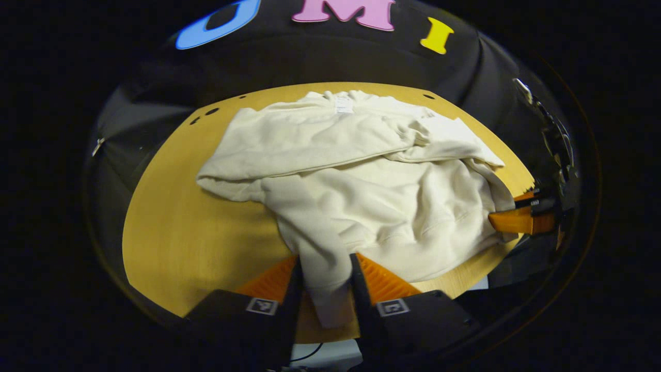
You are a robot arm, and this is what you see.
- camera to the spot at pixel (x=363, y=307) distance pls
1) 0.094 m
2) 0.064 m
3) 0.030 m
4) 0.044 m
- 2
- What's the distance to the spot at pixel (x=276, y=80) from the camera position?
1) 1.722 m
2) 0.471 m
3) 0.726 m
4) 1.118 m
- 2
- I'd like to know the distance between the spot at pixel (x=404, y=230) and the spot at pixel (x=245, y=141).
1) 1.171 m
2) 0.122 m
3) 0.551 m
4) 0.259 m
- 4
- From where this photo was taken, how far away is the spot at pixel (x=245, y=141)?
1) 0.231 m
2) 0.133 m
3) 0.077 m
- 1
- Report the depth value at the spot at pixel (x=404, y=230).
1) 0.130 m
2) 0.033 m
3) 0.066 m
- 1
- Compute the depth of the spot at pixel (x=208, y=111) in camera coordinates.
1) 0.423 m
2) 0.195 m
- 1
